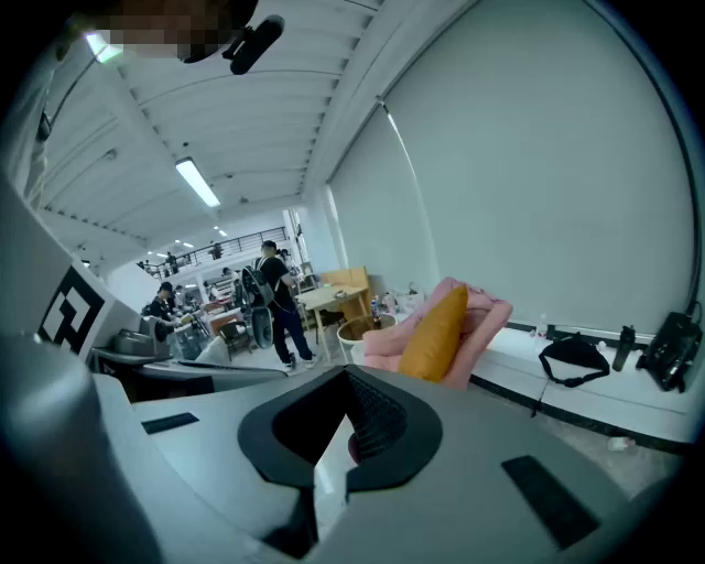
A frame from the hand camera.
Relative to the camera, is the spot at <218, 218> nearer than the spot at <445, 342>? Yes or no? no
What's the as-the-crow-flies distance from the spot at <470, 224> to the spot at <218, 218>? 150.9 in
Estimate the camera's range to the spot at <469, 345>. 18.5 in
Depth to the spot at <384, 262>, please. 75.6 in
Tell me the distance from the viewpoint to the spot at <470, 224>. 36.5 in
checking depth order, the spot at <483, 257> or the spot at <267, 192> nearer the camera? the spot at <483, 257>
From the spot at <267, 192>, how far is the spot at <483, 257>? 133.4 in
